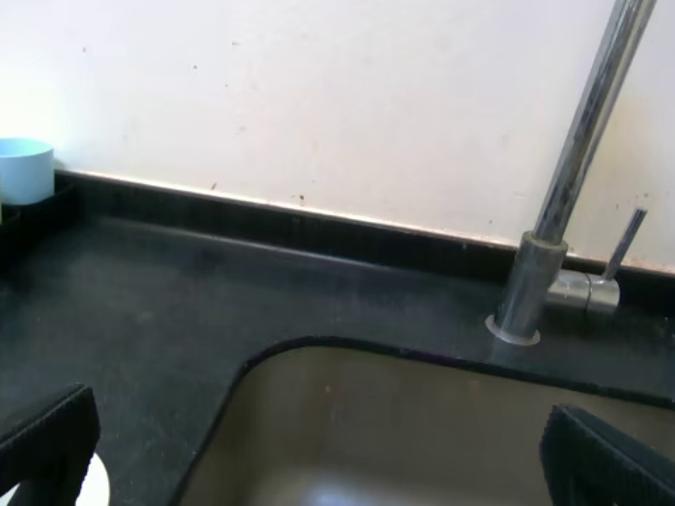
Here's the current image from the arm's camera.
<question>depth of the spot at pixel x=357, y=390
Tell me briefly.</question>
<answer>Around 38.1 cm.</answer>
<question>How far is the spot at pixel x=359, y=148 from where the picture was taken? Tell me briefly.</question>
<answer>Close to 47.1 cm.</answer>
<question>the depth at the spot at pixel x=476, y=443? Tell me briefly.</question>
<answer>About 38.3 cm.</answer>
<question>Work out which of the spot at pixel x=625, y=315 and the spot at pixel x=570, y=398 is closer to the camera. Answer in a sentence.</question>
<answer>The spot at pixel x=570, y=398 is closer to the camera.</answer>
